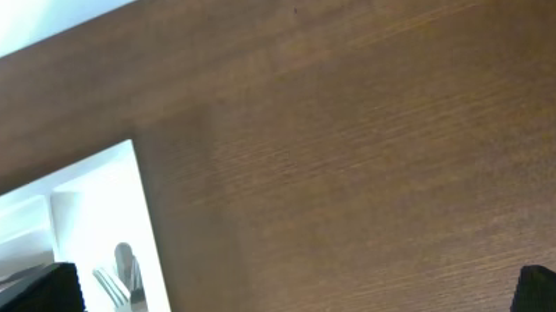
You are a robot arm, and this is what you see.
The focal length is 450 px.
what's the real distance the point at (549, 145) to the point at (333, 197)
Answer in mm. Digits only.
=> 175
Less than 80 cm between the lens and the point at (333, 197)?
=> Yes
